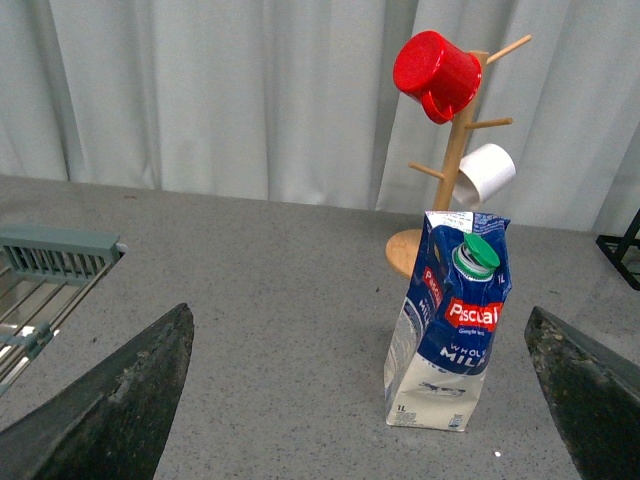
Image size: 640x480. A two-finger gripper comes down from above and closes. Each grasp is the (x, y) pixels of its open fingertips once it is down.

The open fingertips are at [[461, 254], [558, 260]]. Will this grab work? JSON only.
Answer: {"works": false, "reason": "finger_hits_object"}

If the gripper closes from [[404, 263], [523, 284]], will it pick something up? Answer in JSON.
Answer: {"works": true}

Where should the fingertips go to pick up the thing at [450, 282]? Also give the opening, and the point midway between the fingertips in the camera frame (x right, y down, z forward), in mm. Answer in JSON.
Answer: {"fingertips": [[410, 260], [517, 287]], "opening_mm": 78, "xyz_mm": [107, 21, 298]}

